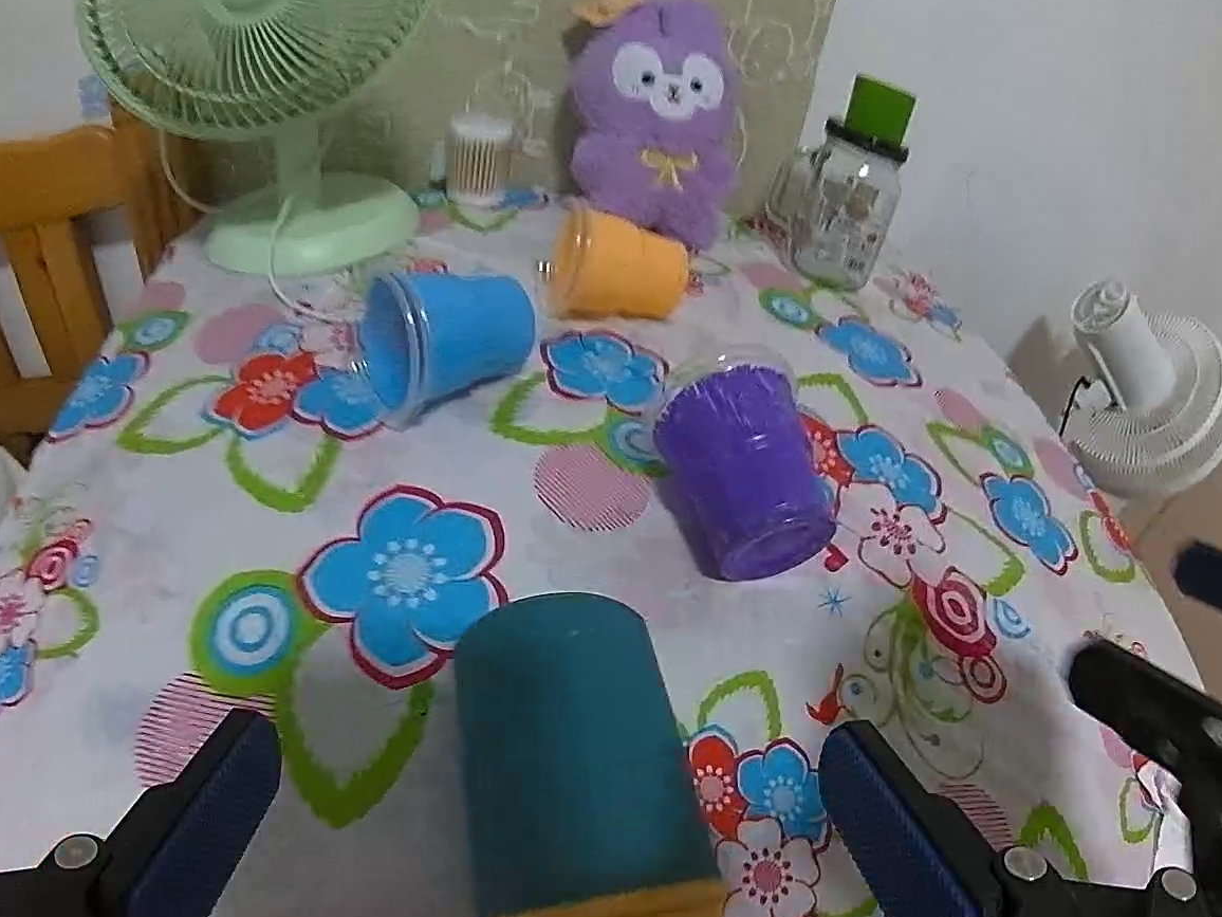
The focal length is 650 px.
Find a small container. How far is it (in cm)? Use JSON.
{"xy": [478, 156], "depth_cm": 47.7}
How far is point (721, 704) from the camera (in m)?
0.235
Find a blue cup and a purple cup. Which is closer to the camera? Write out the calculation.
Blue cup: at (444, 341), depth ≈ 28.5 cm
Purple cup: at (740, 473), depth ≈ 24.9 cm
Depths: 24.9 < 28.5
Closer: purple cup
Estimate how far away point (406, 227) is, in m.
0.459
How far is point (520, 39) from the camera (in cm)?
43.8
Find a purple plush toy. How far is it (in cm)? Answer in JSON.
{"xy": [661, 108], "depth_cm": 41.9}
